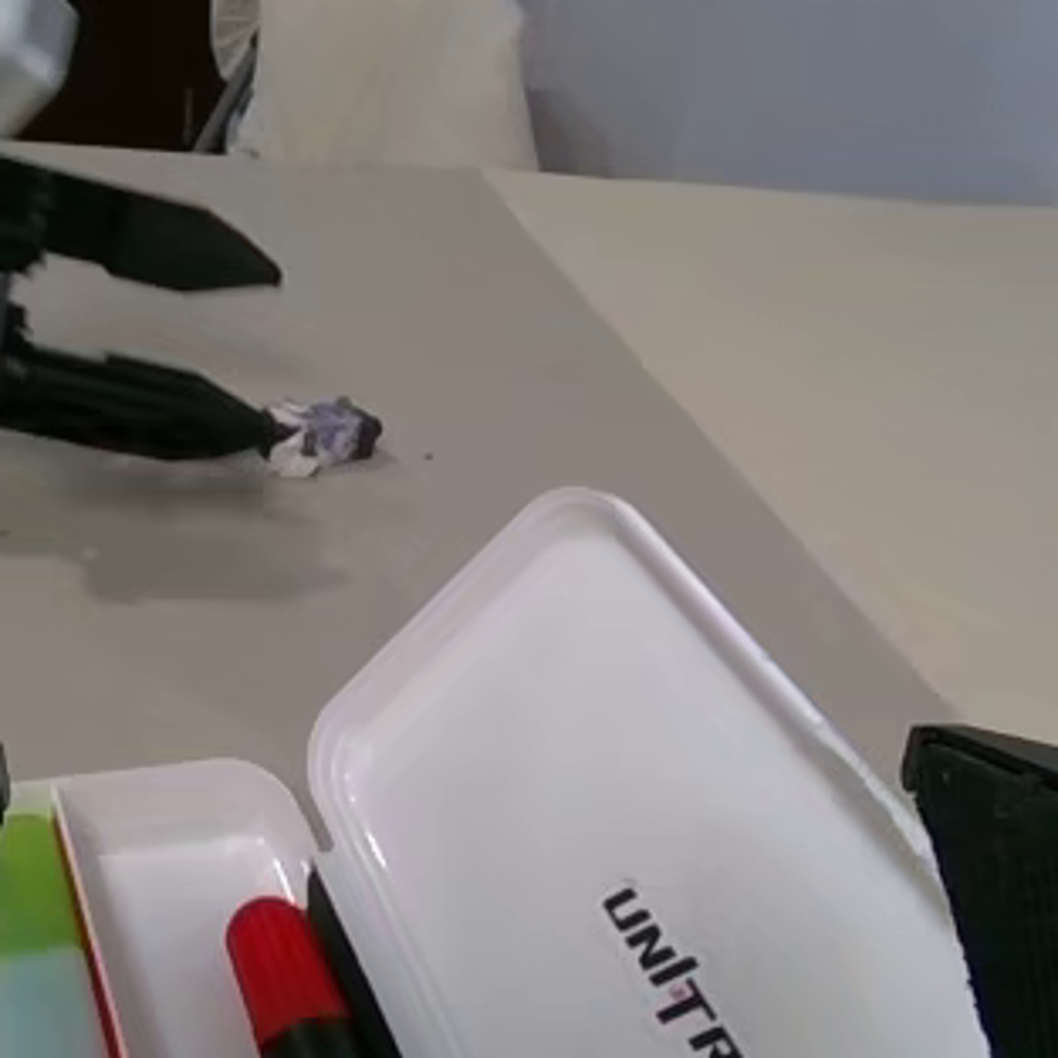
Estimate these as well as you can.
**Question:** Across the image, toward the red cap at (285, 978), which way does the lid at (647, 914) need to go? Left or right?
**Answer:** left

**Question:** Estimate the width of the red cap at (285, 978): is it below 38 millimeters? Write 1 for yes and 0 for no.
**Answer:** 1

